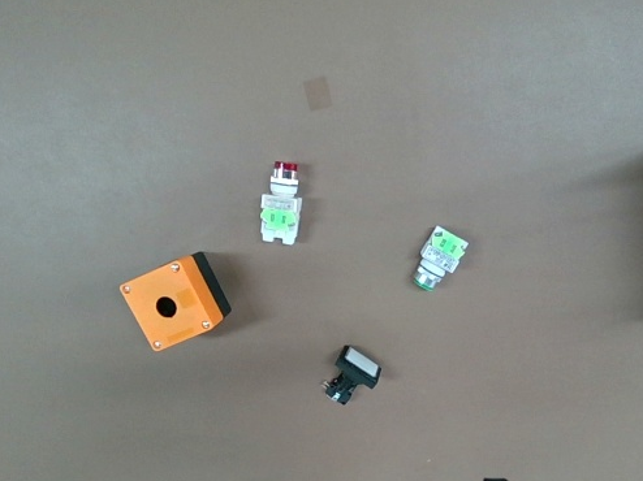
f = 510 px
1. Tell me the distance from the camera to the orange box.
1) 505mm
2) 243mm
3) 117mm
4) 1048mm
1)
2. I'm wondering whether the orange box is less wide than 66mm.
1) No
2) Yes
1)
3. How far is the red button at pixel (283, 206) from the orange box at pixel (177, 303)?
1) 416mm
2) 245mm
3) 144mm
3)
